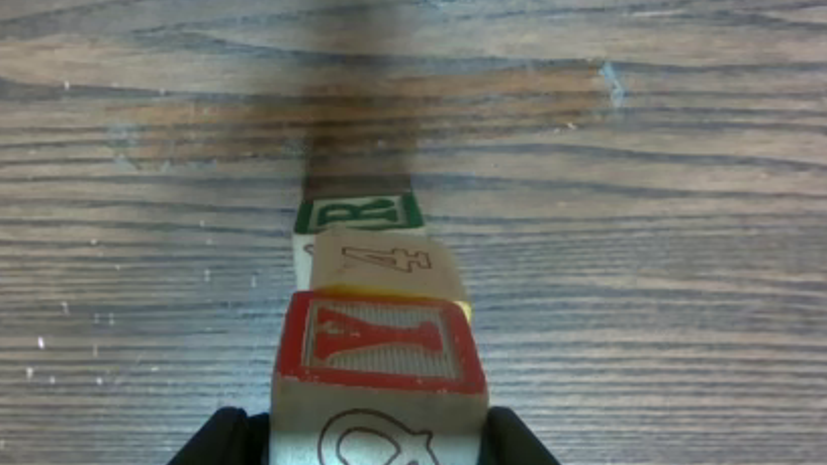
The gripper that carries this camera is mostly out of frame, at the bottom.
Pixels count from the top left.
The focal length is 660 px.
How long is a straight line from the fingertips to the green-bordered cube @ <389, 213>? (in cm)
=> 7.5
